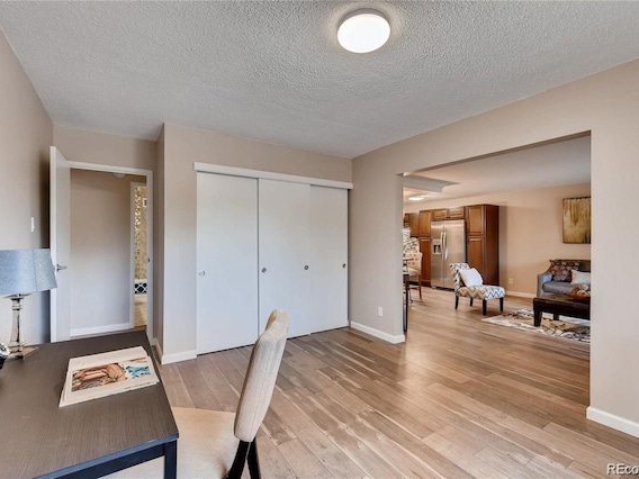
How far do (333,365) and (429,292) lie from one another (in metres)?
4.87

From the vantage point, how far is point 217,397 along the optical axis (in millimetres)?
2455

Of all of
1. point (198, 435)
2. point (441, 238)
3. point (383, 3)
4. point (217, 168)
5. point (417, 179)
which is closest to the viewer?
point (198, 435)

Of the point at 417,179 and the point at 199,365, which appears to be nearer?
the point at 199,365

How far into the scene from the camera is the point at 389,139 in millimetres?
3608

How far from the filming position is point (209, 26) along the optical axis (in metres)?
1.70

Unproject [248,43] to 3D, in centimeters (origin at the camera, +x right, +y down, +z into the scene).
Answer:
(-41, -113, 183)

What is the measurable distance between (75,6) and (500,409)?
11.5ft

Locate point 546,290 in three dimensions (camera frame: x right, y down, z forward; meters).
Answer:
(4.13, 0.93, 5.78)

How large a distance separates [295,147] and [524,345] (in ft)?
11.7

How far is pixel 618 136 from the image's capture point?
2.03m

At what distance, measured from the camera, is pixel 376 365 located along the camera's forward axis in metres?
3.08

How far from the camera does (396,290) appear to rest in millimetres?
3740

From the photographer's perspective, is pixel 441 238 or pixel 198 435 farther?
pixel 441 238

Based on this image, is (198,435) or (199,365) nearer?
(198,435)

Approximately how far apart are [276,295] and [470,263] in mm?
5191

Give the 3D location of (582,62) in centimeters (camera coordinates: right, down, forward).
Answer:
(166, -112, 201)

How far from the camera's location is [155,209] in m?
3.55

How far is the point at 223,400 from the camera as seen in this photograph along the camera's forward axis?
2400 mm

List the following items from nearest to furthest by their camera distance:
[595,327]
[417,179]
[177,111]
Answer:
[595,327], [177,111], [417,179]

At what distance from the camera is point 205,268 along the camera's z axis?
11.0ft

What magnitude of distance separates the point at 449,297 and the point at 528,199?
2765 mm

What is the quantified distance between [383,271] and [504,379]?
162cm
